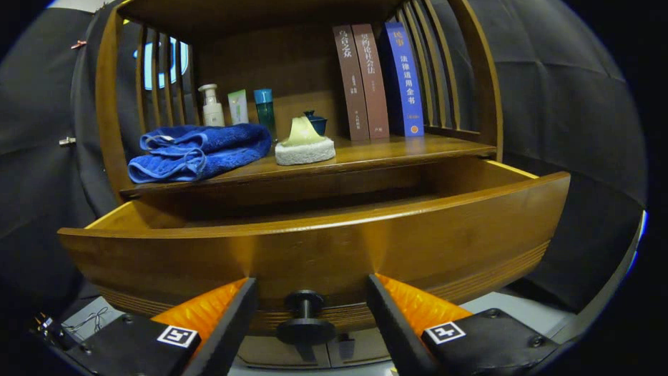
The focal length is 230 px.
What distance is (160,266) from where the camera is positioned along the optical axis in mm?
128

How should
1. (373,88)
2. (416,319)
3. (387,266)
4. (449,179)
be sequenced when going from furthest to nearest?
1. (373,88)
2. (449,179)
3. (387,266)
4. (416,319)

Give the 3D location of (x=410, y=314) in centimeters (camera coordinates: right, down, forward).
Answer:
(3.7, 6.8, 9.0)

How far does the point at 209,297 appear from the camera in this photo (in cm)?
9.9

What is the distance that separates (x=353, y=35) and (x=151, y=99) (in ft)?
1.33

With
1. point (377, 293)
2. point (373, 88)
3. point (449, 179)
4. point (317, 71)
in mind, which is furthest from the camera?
point (317, 71)

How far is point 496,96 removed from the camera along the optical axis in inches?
8.96

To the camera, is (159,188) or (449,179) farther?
(449,179)

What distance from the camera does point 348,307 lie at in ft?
0.49

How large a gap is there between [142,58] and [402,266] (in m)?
0.51

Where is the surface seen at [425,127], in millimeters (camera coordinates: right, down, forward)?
(197, -145, 458)

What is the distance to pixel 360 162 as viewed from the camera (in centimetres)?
25.1

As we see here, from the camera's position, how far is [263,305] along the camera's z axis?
0.469 feet

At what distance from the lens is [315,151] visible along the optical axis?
0.26 metres

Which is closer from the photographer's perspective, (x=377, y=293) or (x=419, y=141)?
(x=377, y=293)

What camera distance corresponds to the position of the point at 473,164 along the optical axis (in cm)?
28.2

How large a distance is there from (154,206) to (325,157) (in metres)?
0.27

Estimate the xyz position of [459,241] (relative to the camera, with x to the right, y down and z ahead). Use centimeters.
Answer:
(8.9, 4.3, 14.5)

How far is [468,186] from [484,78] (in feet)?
0.57

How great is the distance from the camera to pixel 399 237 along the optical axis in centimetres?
13.7

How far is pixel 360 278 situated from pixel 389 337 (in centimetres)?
5.9

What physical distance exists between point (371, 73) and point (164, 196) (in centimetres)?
43.4

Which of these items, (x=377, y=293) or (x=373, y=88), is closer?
(x=377, y=293)
